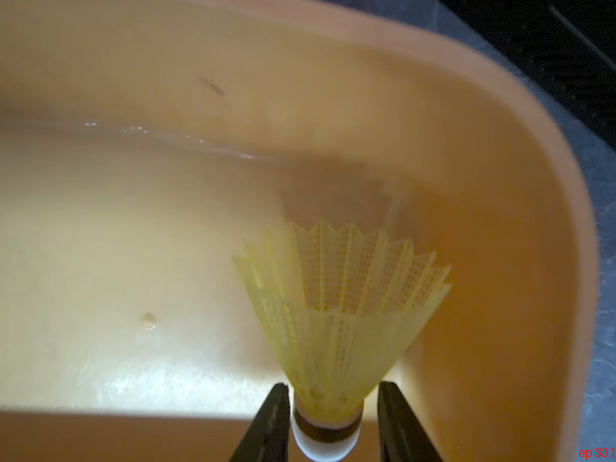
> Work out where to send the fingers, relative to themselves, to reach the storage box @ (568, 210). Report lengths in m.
Right 0.052 m, up 0.065 m, back 0.004 m.
